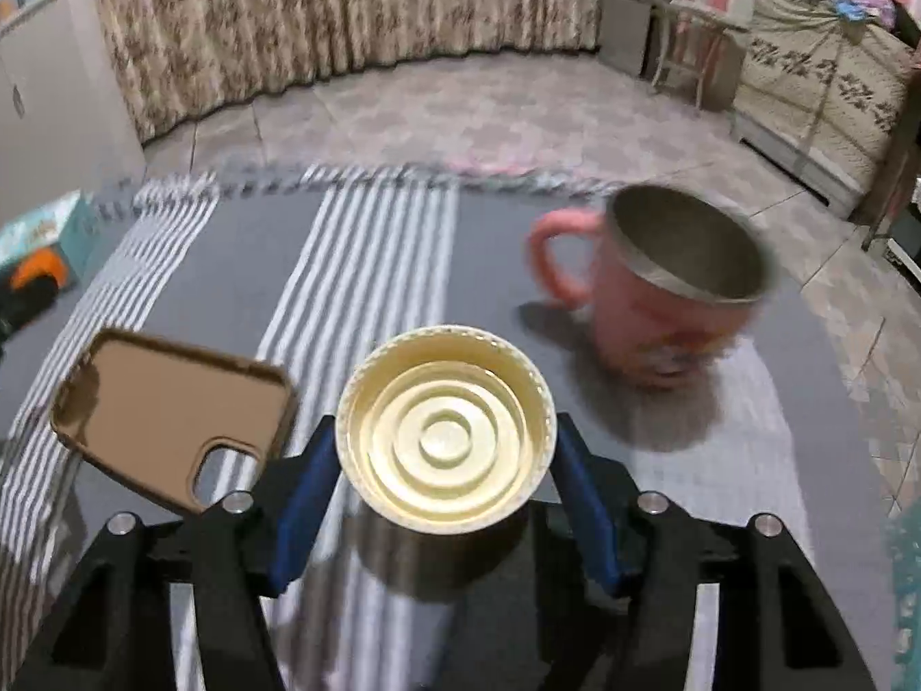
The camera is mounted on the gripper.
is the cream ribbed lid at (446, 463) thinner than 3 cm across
no
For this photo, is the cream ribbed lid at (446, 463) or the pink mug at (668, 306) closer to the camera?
The nearer one is the cream ribbed lid.
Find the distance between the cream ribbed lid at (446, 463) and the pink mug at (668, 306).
0.092 m or so.
